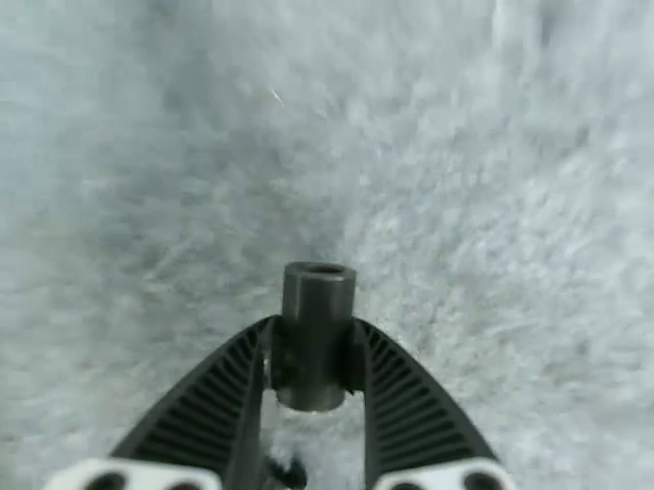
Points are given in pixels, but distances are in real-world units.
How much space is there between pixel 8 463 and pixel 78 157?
0.147 m

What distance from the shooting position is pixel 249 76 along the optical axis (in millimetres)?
168

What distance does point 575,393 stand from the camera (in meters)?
0.150

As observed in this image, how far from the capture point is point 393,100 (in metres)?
0.156

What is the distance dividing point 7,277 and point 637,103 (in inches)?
9.87

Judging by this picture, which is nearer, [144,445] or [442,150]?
[144,445]

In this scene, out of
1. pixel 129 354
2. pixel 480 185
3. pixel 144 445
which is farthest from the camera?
pixel 129 354

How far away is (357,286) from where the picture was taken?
165 mm

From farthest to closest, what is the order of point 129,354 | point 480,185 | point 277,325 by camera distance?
1. point 129,354
2. point 480,185
3. point 277,325

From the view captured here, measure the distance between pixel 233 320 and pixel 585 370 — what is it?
0.124 meters

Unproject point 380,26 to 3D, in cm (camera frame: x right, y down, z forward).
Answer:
(1.4, -7.3, 15.5)

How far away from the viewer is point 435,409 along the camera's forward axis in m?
0.093

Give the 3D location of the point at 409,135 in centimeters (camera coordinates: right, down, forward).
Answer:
(2.3, -3.7, 15.6)

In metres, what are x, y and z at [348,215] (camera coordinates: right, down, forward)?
(0.003, -0.010, 0.163)

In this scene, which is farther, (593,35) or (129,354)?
(129,354)

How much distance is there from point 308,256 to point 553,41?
0.346ft

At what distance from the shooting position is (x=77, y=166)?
0.189 meters

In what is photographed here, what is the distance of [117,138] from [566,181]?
16.5 centimetres

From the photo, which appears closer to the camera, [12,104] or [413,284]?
[413,284]

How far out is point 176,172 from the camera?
7.03 inches

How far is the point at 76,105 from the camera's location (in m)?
0.187

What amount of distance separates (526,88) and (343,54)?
2.40 inches

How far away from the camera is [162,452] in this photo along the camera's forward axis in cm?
7.8
